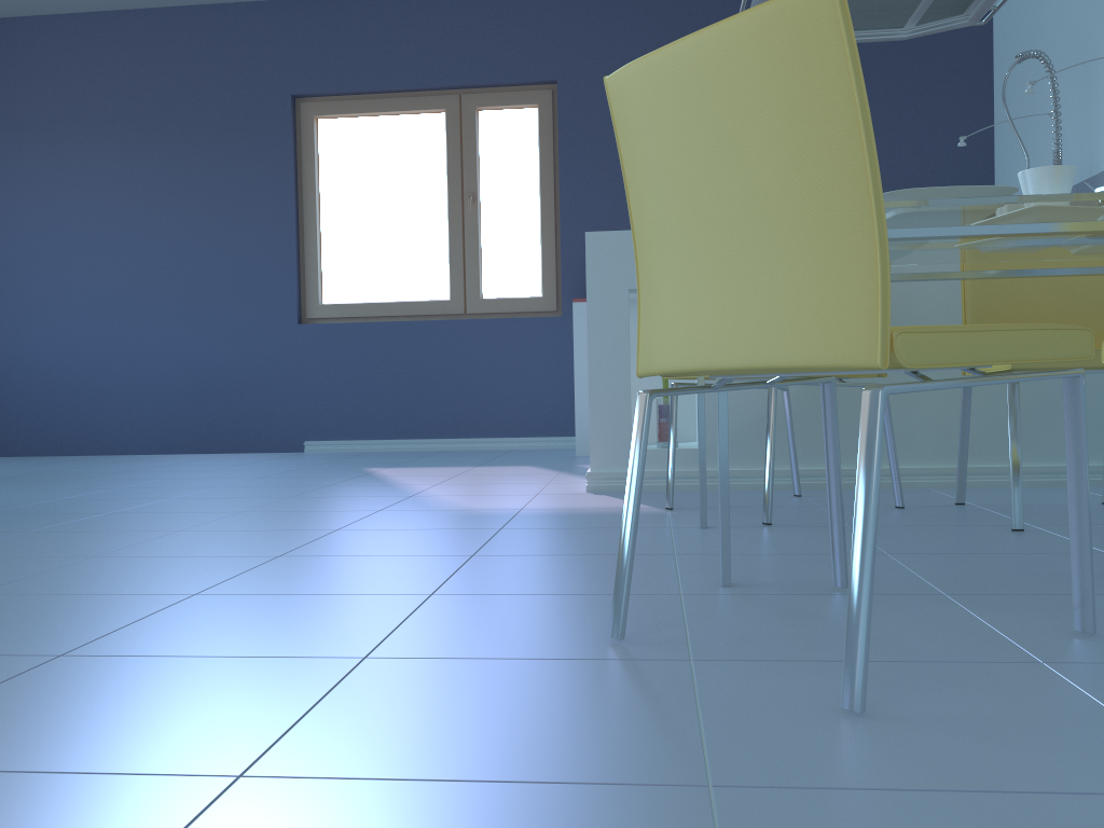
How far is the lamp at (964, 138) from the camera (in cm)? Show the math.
Endpoints: (957, 144), (1050, 111)
True span ≈ 43.4 cm
Span in the image = √((1050 − 957)² + (144 − 111)²) = 99 px
Focal length ≈ 960 px
Distance from the camera = focal length × true span / span in the image = 960 × 43.4 / 99 = 420.8 cm
